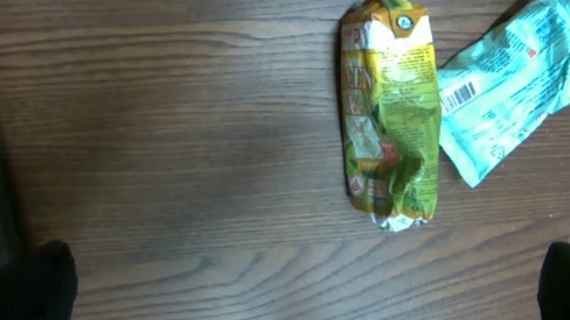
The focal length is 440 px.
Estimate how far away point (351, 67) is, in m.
0.277
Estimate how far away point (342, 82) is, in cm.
29.1
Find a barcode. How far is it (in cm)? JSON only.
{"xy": [464, 94], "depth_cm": 29.4}
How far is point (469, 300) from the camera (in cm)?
34.0
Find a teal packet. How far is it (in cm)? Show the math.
Location: (531, 70)
Edge pixels: (482, 36), (542, 120)
Span in pixels = sqrt((542 - 482)**2 + (120 - 36)**2) = 103 px
Physical span ~ 7.1 cm
Distance = focal length * physical span / span in pixels = 440 * 7.1 / 103 = 30.3 cm
